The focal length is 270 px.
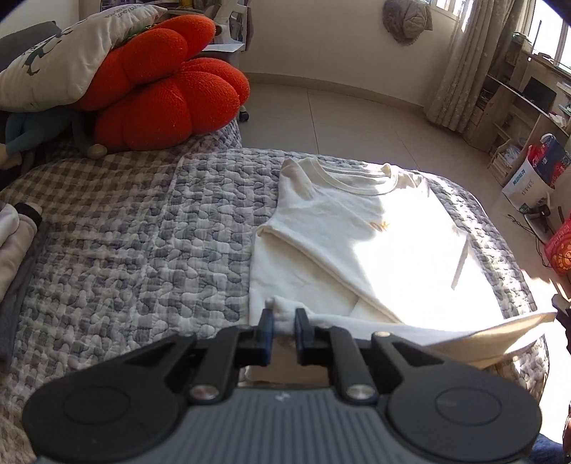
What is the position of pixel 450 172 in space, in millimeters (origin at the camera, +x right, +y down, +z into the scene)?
(1090, -504, 1414)

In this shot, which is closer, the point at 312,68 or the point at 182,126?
the point at 182,126

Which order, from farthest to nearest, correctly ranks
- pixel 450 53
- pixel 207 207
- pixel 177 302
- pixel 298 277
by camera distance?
1. pixel 450 53
2. pixel 207 207
3. pixel 298 277
4. pixel 177 302

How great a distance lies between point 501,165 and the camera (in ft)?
4.811

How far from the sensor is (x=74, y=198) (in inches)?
14.41

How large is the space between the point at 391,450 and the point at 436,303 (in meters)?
0.295

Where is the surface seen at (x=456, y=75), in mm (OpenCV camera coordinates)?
(1426, -1434, 1464)

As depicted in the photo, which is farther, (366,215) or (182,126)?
(182,126)

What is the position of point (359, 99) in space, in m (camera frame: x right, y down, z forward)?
(0.677, -1.321, 1.977)

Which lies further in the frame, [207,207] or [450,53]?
[450,53]

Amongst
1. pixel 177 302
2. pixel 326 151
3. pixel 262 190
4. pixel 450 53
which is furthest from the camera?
pixel 450 53

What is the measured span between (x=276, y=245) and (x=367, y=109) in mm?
1993

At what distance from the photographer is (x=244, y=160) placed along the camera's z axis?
0.441 m

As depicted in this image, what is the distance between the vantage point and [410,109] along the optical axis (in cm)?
198.6

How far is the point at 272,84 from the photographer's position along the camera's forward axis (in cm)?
192.5

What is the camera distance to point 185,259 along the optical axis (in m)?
0.302

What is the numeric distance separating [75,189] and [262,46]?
203.3 cm

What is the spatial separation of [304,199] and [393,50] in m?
2.208

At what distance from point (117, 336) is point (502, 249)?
638 mm

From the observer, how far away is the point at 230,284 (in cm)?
29.5

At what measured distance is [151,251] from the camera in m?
0.308

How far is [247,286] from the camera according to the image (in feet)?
0.969

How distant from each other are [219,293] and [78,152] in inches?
19.51
